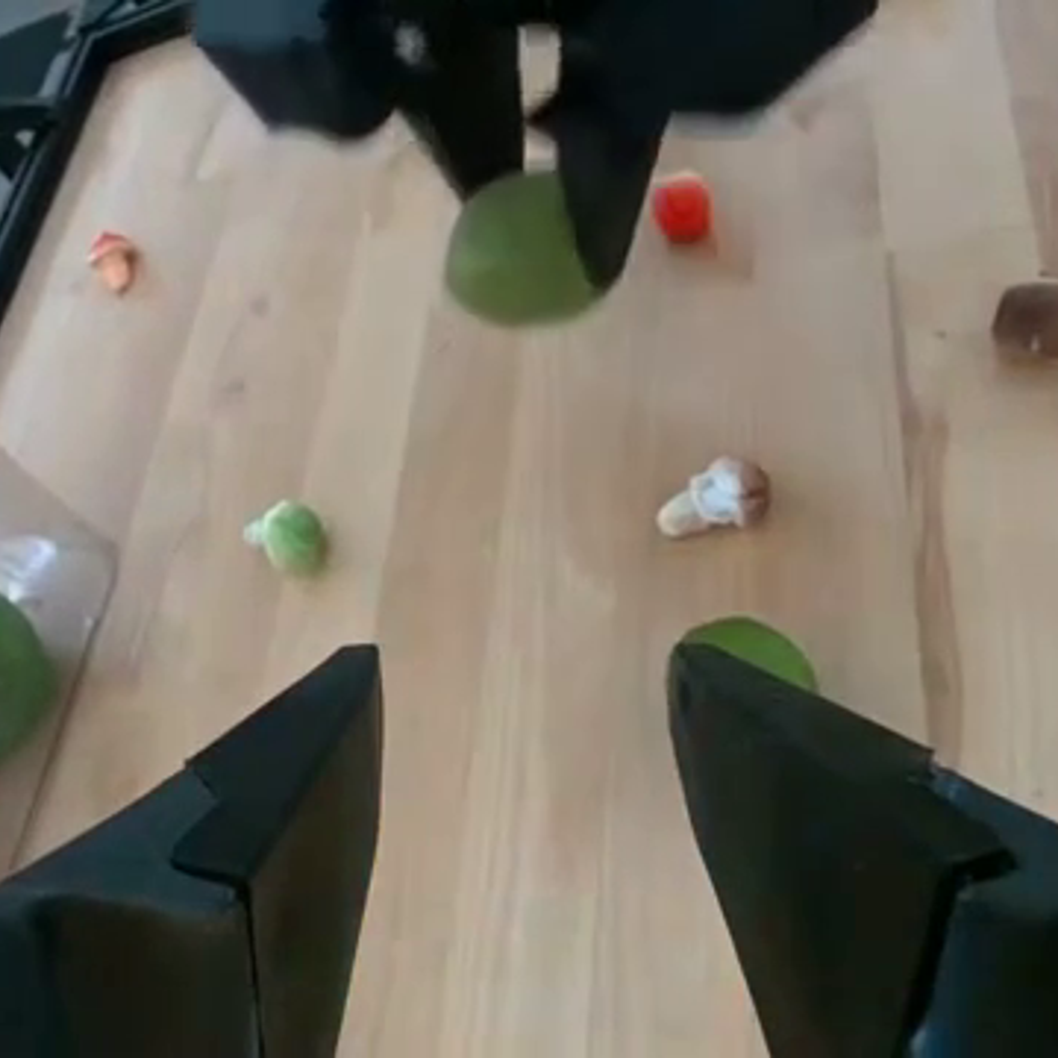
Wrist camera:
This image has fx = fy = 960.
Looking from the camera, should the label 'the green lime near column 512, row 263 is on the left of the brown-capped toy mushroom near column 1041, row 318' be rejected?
No

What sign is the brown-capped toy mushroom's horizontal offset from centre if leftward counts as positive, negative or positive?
Negative

